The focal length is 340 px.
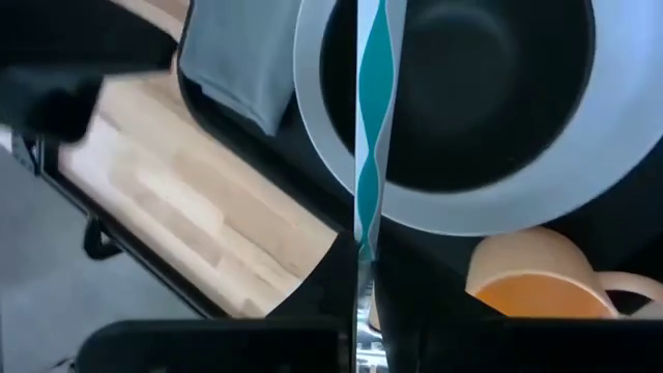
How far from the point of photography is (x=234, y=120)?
359 millimetres

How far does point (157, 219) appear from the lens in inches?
18.27

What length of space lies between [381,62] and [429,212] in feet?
0.699

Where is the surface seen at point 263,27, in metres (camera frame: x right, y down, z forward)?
(-0.065, -0.148, 0.306)

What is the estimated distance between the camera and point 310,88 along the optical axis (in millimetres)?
300

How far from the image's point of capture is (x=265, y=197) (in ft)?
1.225

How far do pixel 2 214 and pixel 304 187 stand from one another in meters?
3.515

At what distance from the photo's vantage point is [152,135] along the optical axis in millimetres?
423

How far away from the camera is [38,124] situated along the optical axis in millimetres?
147

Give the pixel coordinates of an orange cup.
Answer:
(526, 279)

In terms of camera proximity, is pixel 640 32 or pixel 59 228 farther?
pixel 59 228

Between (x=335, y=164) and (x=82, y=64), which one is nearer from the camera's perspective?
(x=82, y=64)

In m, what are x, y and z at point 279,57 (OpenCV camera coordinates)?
(-0.051, -0.120, 0.305)

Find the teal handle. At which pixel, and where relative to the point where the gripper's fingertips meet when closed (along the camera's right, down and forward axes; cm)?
[365,237], offset (-0.2, -0.5, -1.5)

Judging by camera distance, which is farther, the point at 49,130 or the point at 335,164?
the point at 335,164

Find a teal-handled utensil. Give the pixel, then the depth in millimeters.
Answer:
(369, 155), 87 millimeters

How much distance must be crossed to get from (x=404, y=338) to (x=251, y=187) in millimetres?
331

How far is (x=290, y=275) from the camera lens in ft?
1.275

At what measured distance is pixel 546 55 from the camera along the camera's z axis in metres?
0.177

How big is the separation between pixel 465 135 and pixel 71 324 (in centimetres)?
346.4
